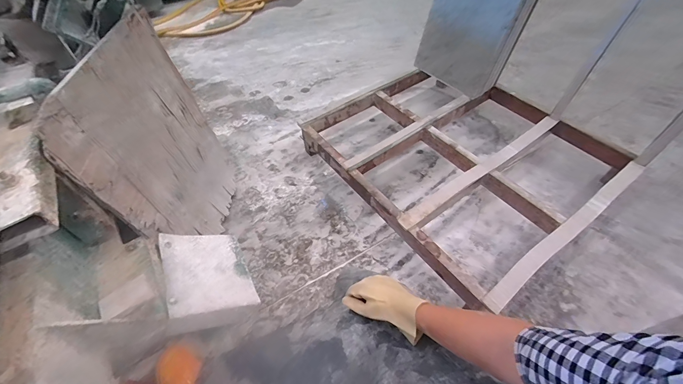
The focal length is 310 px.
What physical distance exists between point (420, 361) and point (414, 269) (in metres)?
0.69

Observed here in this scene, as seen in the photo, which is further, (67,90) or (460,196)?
(460,196)

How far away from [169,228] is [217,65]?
1.49 metres

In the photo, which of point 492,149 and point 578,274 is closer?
point 578,274

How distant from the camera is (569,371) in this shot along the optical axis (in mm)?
276

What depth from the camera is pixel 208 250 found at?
0.89 m

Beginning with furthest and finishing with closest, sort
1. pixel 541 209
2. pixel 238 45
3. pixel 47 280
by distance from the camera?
pixel 238 45, pixel 541 209, pixel 47 280

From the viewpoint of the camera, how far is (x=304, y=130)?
140.7 centimetres

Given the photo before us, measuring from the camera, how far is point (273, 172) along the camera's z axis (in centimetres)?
150.5

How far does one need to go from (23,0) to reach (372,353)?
115.6 cm

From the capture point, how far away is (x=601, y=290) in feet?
3.67

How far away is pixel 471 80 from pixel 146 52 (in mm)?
1342

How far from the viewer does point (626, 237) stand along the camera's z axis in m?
1.24

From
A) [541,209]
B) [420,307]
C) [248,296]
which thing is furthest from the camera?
[541,209]

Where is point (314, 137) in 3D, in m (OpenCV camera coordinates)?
(-0.121, -0.242, 1.390)

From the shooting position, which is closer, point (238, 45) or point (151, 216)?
point (151, 216)

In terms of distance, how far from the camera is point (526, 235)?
1243 mm

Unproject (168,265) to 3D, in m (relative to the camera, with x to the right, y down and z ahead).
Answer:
(-0.443, 0.189, 0.793)

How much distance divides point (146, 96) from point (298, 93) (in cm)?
105.6

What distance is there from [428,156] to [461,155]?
252 mm

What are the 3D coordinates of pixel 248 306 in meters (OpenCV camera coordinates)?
(-0.242, 0.298, 0.809)

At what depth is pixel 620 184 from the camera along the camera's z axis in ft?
3.77

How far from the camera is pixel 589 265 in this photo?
1181 millimetres
